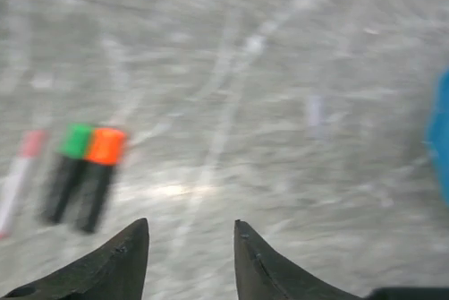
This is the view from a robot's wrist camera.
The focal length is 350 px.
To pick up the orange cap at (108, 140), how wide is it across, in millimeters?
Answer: roughly 32 mm
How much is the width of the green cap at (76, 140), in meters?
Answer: Looks like 0.024 m.
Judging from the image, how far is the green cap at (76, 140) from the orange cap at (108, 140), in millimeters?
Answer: Close to 36 mm.
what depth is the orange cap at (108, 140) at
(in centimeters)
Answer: About 34.0 cm from the camera.
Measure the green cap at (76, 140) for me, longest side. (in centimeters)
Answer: Around 3.5 cm long.
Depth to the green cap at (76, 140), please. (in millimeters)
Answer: It's roughly 349 mm from the lens.
